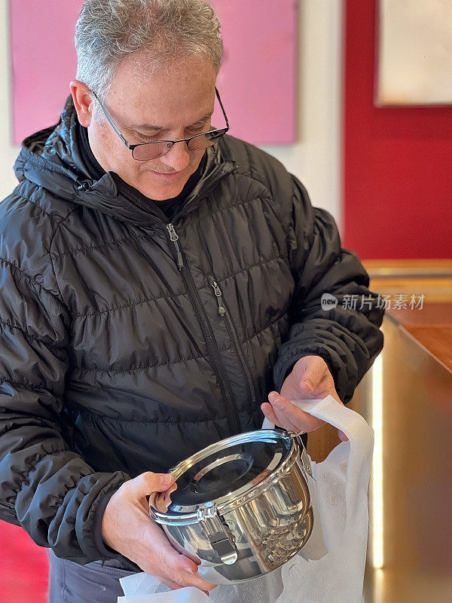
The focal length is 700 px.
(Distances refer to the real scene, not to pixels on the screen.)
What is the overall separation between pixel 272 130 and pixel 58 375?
1677mm

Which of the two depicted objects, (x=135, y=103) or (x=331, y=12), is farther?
(x=331, y=12)

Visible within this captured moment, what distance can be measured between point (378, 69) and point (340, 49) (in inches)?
6.0

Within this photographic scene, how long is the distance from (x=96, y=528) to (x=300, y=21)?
6.53 ft

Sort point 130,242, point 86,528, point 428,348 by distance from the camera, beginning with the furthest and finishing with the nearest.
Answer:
point 428,348
point 130,242
point 86,528

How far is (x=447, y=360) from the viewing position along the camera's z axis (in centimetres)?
135

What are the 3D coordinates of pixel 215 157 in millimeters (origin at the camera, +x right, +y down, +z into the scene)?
(-18, -239, 1172)

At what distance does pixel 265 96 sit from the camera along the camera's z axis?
2.46m

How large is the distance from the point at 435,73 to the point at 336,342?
4.64 feet

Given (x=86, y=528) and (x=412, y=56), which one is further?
(x=412, y=56)

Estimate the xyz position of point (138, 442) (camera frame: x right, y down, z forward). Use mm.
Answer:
(-138, 224, 1113)

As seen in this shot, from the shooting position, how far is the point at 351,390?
1.21m

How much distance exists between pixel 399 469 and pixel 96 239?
42.4 inches

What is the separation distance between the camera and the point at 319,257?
4.13ft

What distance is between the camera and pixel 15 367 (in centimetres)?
97

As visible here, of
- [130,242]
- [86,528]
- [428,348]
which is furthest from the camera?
[428,348]

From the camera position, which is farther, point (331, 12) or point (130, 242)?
point (331, 12)

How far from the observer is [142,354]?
1.07 metres

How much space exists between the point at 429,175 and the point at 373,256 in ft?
1.07

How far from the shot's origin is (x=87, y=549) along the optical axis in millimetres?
912

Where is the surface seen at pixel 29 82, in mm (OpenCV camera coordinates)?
(-689, -769, 2467)

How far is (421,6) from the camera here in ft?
7.20

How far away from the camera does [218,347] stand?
110 cm
